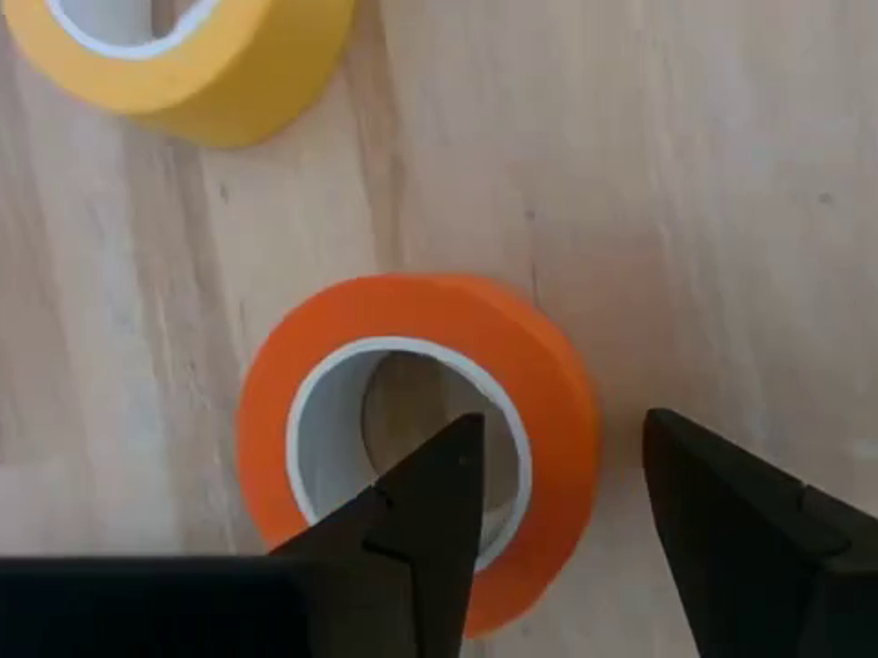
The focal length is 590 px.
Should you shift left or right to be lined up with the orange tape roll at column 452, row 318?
Looks like left.
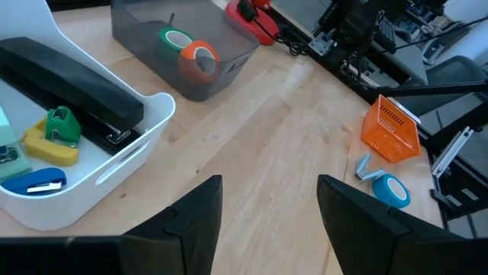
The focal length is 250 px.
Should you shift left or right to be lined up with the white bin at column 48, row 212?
Looks like left.
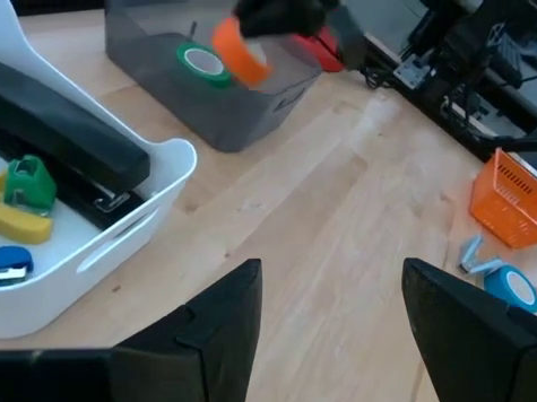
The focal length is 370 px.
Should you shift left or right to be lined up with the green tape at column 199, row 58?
Looks like left.
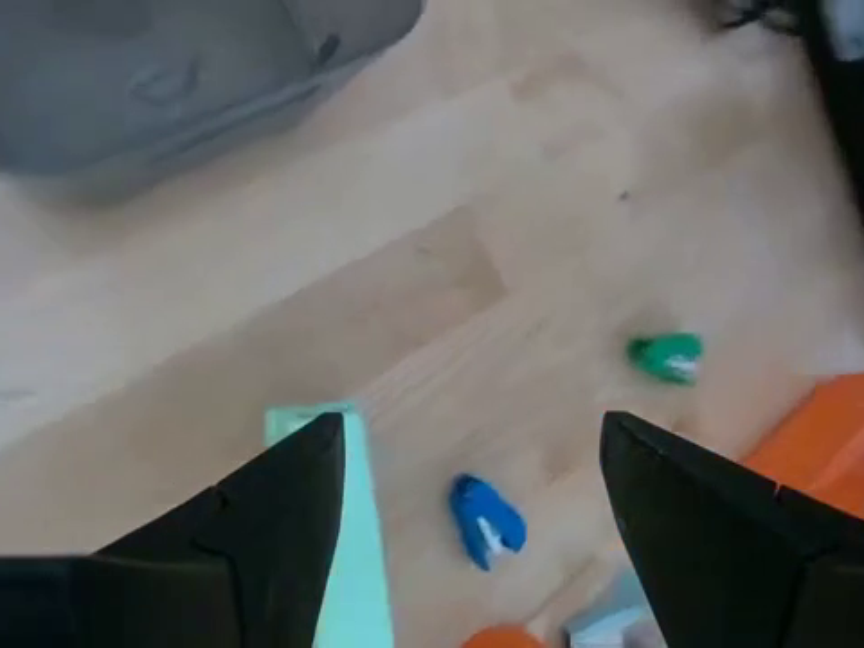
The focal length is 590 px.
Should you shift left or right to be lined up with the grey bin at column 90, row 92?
Looks like left.
